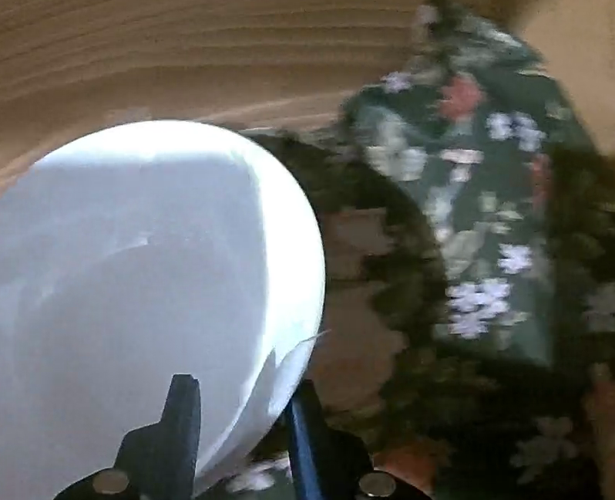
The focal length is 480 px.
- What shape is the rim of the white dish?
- Round
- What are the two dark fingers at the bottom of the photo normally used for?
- They are used for gripping and picking up objects.
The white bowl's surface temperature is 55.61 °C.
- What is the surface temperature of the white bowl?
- 55.61 °C
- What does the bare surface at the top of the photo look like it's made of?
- Wood with visible grain
- Is point [220, 45] farther from the camera than the white bowl at [112, 308], or is it the other way around?
- point [220, 45]
